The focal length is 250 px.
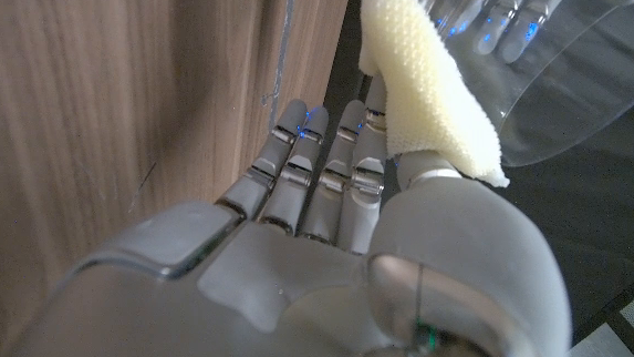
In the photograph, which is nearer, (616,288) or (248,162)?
(248,162)

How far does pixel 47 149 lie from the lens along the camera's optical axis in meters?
0.142

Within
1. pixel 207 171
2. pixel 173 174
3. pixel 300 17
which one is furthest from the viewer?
pixel 300 17

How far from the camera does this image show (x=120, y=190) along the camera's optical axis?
0.622 feet

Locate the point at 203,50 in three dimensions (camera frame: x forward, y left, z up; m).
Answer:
(0.215, 0.095, 0.099)

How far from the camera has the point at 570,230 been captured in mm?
526

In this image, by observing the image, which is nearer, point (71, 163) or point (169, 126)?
point (71, 163)

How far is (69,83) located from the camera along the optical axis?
14.1 cm

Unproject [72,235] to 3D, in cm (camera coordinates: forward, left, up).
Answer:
(17.0, 15.5, -3.4)

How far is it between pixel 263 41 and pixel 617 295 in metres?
0.919

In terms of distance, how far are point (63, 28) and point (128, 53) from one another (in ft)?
0.106

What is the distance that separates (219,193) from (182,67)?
0.151m

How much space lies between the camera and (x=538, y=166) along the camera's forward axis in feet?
1.646

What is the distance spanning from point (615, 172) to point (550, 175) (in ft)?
0.370

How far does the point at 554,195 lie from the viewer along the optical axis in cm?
51.1

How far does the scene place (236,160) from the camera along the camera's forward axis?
1.065ft

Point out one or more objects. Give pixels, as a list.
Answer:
- glass cup (562, 70)
- sponge (429, 92)

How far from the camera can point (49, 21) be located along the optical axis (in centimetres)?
12.6
